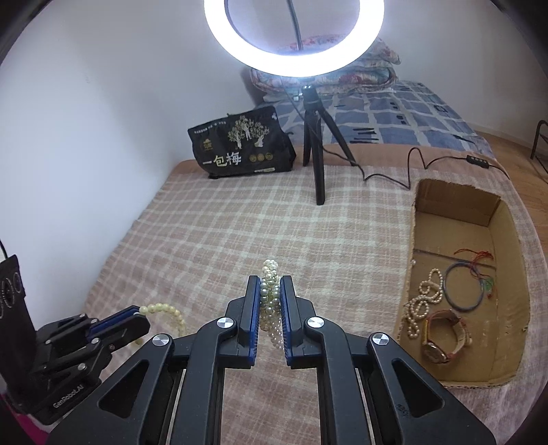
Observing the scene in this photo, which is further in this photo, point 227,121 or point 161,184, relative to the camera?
point 161,184

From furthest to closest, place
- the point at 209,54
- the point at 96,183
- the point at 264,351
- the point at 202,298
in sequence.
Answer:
1. the point at 209,54
2. the point at 96,183
3. the point at 202,298
4. the point at 264,351

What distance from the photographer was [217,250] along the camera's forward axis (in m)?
0.35

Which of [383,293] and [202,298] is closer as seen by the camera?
[383,293]

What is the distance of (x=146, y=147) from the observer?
0.52 meters

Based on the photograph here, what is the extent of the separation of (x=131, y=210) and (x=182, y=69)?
54.6 cm

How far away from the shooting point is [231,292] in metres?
0.29

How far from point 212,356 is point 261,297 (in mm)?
57

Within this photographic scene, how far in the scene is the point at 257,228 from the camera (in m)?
0.36

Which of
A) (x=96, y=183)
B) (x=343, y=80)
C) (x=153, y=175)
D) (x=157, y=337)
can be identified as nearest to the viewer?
(x=157, y=337)

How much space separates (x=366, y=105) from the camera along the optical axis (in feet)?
2.22

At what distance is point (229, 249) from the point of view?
345 mm

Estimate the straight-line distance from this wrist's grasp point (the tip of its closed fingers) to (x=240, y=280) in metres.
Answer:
0.18

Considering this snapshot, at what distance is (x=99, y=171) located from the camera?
1.307ft

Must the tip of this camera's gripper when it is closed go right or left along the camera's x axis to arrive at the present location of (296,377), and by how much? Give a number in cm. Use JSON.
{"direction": "right", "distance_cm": 2.8}

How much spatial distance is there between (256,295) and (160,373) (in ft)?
0.21

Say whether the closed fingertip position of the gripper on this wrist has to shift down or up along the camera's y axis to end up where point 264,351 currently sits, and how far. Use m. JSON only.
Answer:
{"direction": "down", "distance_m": 0.109}

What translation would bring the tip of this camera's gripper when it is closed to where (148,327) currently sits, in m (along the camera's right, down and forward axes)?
(-0.098, 0.043, 0.006)

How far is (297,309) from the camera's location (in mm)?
90

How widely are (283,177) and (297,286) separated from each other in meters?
0.25

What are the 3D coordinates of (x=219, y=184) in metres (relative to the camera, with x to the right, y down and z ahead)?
(-0.124, -0.105, 0.497)

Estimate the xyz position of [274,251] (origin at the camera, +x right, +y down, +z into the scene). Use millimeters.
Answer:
(7, 35, 316)

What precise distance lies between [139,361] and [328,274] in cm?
24.5

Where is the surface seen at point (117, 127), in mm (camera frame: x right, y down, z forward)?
(-420, -276, 422)

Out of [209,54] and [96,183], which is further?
[209,54]

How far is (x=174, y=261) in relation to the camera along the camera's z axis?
362 mm

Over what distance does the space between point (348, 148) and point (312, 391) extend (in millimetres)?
401
